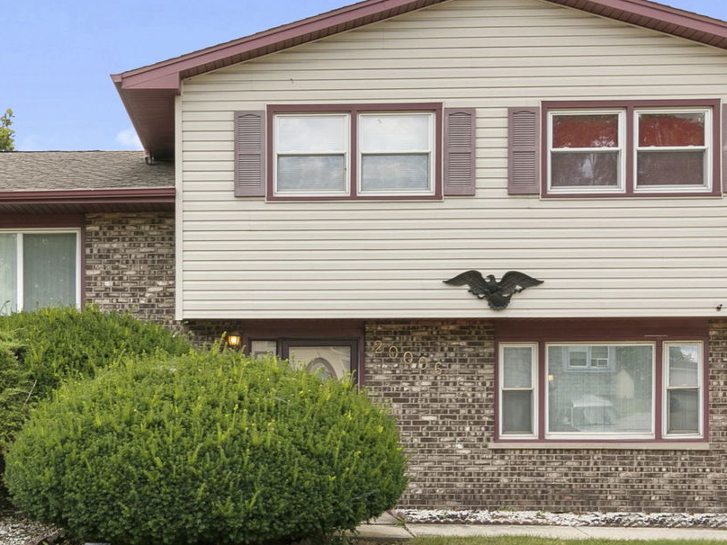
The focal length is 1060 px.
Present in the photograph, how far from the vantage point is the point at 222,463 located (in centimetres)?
804

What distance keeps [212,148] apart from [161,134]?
1.95 meters

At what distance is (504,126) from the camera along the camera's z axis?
42.0ft

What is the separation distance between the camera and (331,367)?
12.9 meters

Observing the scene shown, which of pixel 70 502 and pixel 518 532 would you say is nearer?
pixel 70 502

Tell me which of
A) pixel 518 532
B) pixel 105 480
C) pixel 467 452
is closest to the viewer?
pixel 105 480

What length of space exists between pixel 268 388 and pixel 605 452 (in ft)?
18.4

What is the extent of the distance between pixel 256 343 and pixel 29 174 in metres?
4.05

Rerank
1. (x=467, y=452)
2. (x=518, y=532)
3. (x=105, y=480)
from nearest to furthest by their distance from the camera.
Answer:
(x=105, y=480) → (x=518, y=532) → (x=467, y=452)

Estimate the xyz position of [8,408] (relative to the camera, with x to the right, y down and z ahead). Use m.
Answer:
(-3.45, 1.32, 9.96)

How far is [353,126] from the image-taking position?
1264cm

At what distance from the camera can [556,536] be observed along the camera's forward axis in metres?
10.4

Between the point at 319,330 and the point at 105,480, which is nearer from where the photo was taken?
the point at 105,480

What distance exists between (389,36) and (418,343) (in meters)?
3.62

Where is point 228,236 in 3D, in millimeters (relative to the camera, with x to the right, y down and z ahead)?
(-1569, -415, 12342)

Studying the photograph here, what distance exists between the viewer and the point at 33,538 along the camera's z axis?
367 inches

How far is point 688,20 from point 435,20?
280cm

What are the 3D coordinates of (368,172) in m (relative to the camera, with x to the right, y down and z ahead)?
(0.04, -1.17, 12.66)

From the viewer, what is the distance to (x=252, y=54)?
12.5 meters

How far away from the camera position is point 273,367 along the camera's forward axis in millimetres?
9243

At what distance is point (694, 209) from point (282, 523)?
274 inches

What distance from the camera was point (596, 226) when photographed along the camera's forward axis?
12760 millimetres
